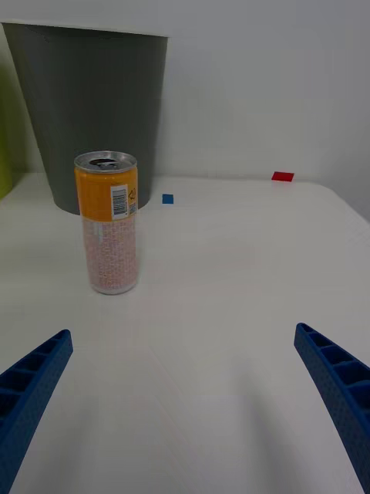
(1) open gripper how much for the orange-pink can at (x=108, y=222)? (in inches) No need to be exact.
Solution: About 2 in, judging by the image.
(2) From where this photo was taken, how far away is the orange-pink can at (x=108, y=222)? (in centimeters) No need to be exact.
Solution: I'd estimate 26 cm.
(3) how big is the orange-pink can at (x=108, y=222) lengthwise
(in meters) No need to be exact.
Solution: Looks like 0.14 m.
